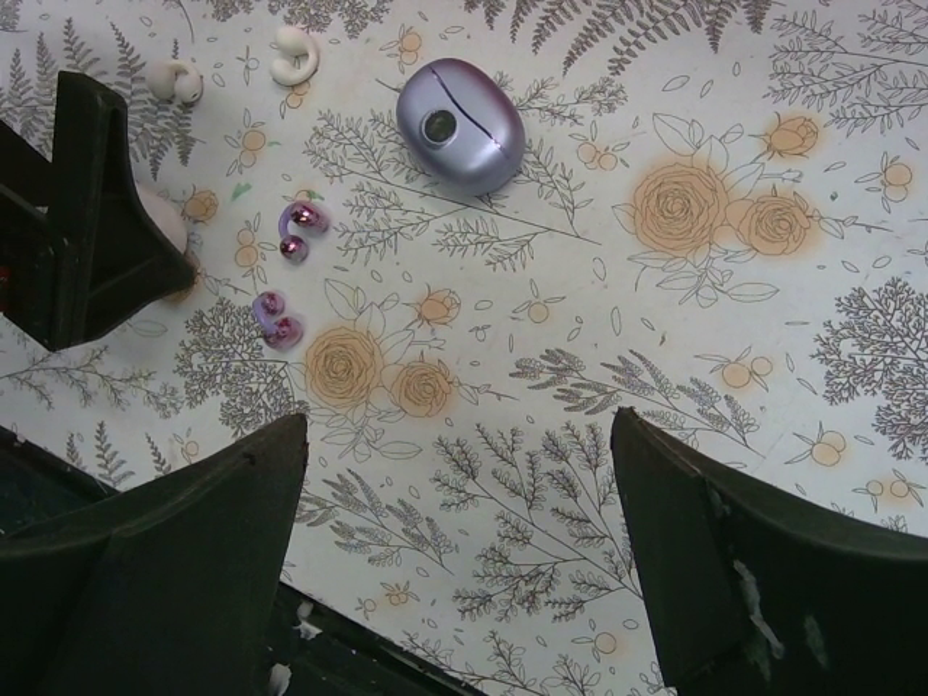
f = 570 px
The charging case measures 6.3 centimetres across.
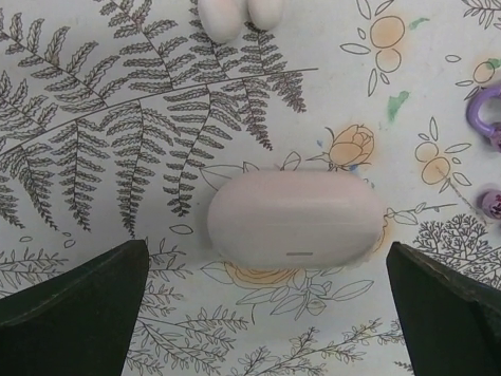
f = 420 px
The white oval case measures 3.7 centimetres across.
